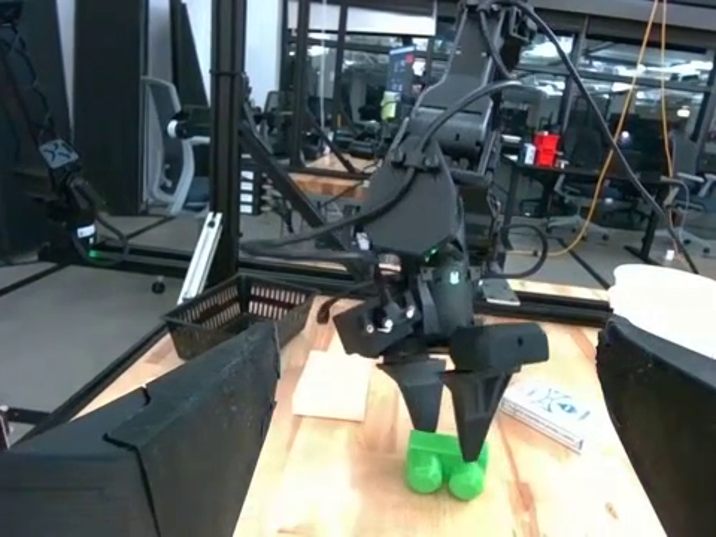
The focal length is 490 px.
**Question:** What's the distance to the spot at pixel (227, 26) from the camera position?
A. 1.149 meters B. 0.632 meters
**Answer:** B.

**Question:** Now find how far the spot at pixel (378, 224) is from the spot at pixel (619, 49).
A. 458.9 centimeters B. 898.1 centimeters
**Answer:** A.

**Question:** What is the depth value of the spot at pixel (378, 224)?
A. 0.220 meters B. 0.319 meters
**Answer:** B.

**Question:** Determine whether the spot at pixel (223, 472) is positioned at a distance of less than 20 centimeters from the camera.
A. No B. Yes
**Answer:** B.

